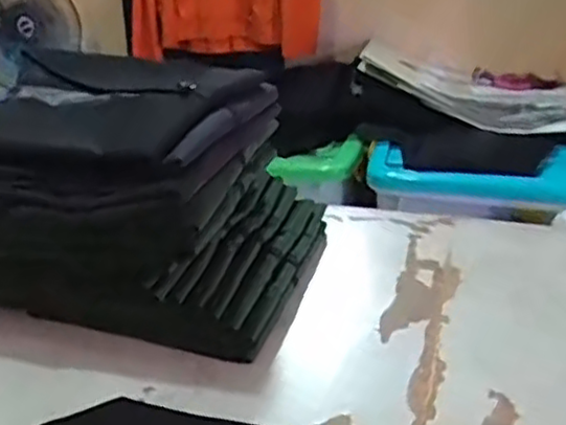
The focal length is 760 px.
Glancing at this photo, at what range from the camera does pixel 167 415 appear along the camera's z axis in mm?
690

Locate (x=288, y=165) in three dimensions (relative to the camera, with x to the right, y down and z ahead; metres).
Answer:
(0.013, -0.121, 1.993)

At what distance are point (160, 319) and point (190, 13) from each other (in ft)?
5.602

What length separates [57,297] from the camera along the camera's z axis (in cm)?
77.7

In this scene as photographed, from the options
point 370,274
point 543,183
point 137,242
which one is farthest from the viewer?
point 543,183

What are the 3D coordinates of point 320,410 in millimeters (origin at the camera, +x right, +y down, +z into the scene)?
(35, 184, 710)

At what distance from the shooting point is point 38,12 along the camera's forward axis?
7.521ft

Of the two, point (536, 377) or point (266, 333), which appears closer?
point (536, 377)

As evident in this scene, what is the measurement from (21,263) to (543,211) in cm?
135.6

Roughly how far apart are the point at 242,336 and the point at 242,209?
227mm

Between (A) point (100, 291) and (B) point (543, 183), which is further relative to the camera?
(B) point (543, 183)

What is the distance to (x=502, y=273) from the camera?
0.864 meters

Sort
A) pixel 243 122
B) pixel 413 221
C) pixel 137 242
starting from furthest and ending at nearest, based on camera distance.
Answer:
pixel 413 221
pixel 243 122
pixel 137 242

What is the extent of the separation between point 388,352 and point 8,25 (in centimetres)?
197.9

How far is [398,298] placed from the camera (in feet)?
2.714

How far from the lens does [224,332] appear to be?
744mm

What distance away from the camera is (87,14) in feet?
8.139

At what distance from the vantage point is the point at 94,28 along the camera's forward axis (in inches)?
96.94

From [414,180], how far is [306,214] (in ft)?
3.248

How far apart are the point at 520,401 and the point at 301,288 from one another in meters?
0.270

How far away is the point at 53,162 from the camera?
671mm

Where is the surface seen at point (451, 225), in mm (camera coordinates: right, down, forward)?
(211, 17, 974)

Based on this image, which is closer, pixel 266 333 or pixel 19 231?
pixel 19 231
